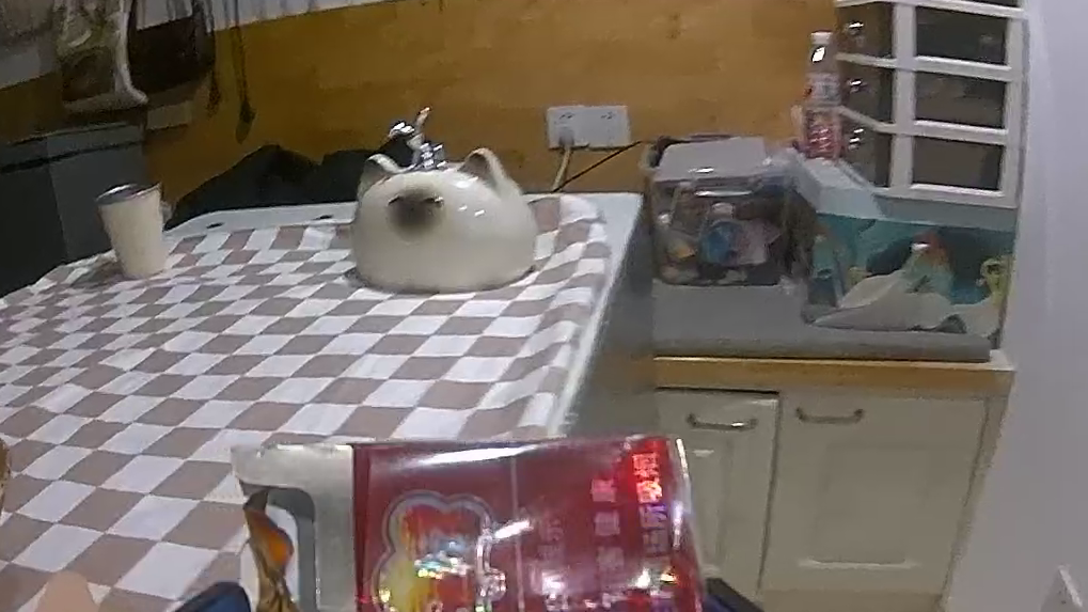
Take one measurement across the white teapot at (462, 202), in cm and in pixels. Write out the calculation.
True span ≈ 15.9 cm
Edges: (358, 197), (529, 206)
Span in pixels = √((529 - 358)² + (206 - 197)²) = 171 px
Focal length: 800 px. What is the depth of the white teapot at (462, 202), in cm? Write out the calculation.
Depth = focal length · true span / span in pixels = 800 · 15.9 / 171 = 74.4 cm
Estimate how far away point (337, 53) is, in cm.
165.3
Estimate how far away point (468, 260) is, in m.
0.69
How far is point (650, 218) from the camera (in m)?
1.31
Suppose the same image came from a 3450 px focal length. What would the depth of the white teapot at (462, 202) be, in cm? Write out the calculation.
Depth = focal length · true span / span in pixels = 3450 · 15.9 / 171 = 320.8 cm
